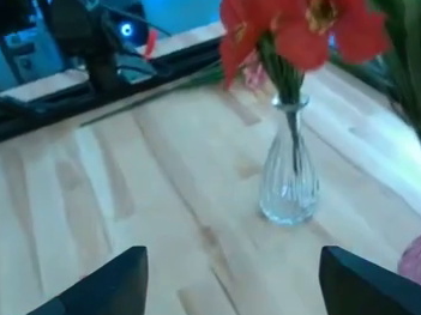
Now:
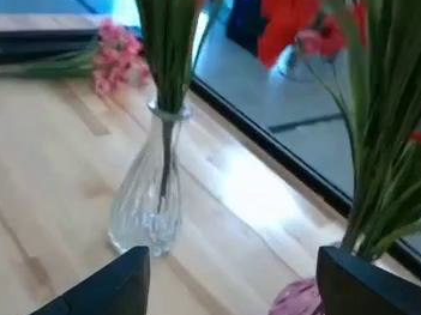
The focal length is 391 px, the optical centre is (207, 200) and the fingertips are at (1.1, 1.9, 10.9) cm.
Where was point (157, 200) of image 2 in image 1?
[293, 175]
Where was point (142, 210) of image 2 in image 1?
[281, 184]
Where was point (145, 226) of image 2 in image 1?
[286, 197]
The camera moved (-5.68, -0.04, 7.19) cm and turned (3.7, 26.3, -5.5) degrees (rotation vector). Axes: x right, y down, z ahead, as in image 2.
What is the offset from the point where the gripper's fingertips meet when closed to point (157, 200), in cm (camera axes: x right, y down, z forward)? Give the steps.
Same point in image 1: (293, 175)
Lens distortion: small
Without the rotation = (293, 175) rotated by (-3.7, -26.3, 5.5) degrees = (111, 200)
Shift in x = 111 − 157 = -46 px
Pixels from centre = 111 − 207 = -96 px
Depth = (focal length × move right − pixels from centre × move ahead) ÷ shift = (391 × (-5.68) − (-96) × 7.19) ÷ (-46) = (-2220.88 − (-690.24)) ÷ (-46) = -1530.64 ÷ (-46) = 33.3 cm
Right of the camera = (x − centre x) × depth ÷ focal length = (157 − 207) × 33.3 ÷ 391 = -4.3 cm
Down from the camera = (y − centre y) × depth ÷ focal length = (200 − 200) × 33.3 ÷ 391 = 0.0 cm
From the fingertips = (right, down, depth) − fingertips = (-4.3, 0.0, 33.3) − (1.1, 1.9, 10.9) = (-5.4, -1.9, 22.4) cm
Between the fingers? no
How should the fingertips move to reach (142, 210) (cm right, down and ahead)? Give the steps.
Same point in image 1: (281, 184)
Lens distortion: small
Without the rotation = (281, 184) rotated by (-3.7, -26.3, 5.5) degrees = (98, 208)
Shift in x = 98 − 142 = -44 px
Pixels from centre = 98 − 207 = -109 px
Depth = (focal length × move right − pixels from centre × move ahead) ÷ shift = (391 × (-5.68) − (-109) × 7.19) ÷ (-44) = (-2220.88 − (-783.71)) ÷ (-44) = -1437.17 ÷ (-44) = 32.7 cm
Right of the camera = (x − centre x) × depth ÷ focal length = (142 − 207) × 32.7 ÷ 391 = -5.4 cm
Down from the camera = (y − centre y) × depth ÷ focal length = (210 − 200) × 32.7 ÷ 391 = 0.8 cm
From the fingertips = (right, down, depth) − fingertips = (-5.4, 0.8, 32.7) − (1.1, 1.9, 10.9) = (-6.5, -1.1, 21.8) cm
Between the fingers? no
